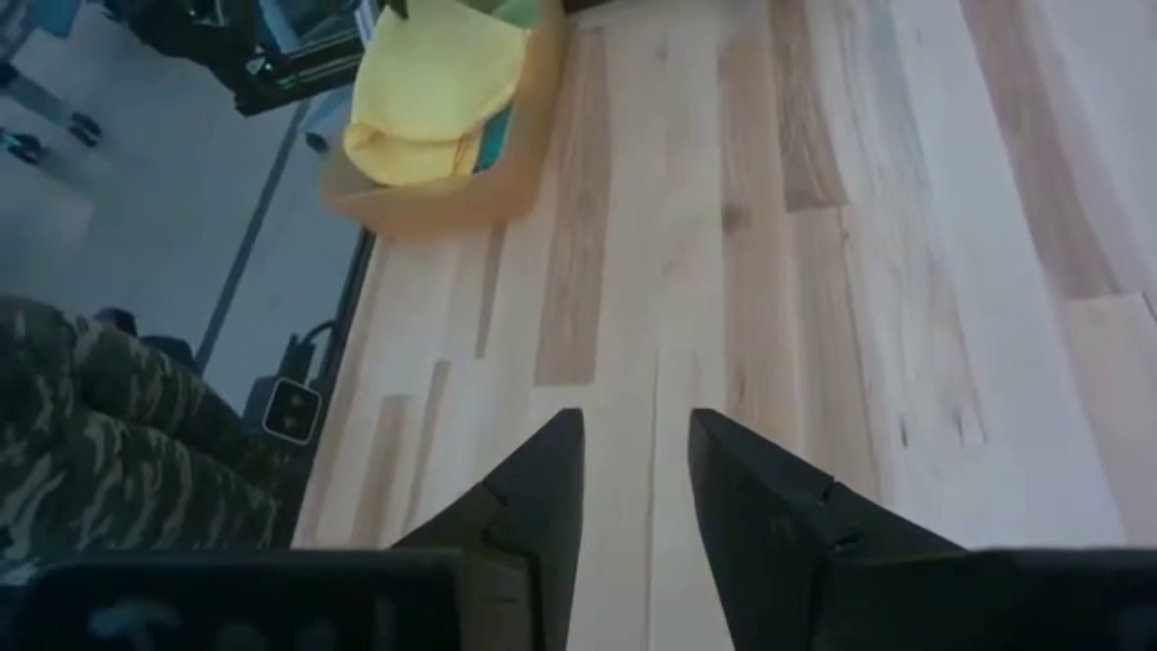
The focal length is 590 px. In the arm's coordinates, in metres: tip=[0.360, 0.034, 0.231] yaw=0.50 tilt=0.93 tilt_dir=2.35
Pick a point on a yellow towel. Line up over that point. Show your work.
Yellow towel: at (440, 71)
Spot straight below the gripper: (764, 581)
Offset right in the picture ≈ -0.189 m
Offset up in the picture ≈ 0.378 m
Picture right, in the arm's axes = (cos(yaw), sin(yaw)) = (cos(0.50), sin(0.50)) = (0.878, 0.479)
Picture up, in the arm's axes = (-sin(yaw), cos(yaw)) = (-0.479, 0.878)
Move = offset right · picture right + offset up · picture up = -0.189 · (0.878, 0.479) + 0.378 · (-0.479, 0.878) = (-0.347, 0.241) m
Goal = tip + move = (0.360, 0.034) + (-0.347, 0.241) = (0.013, 0.275) m
Distance to move = √((-0.347)² + 0.241²) = 0.422 m
Lined up before the move (within 0.02 m)? 0.422 ≥ 0.02, so no
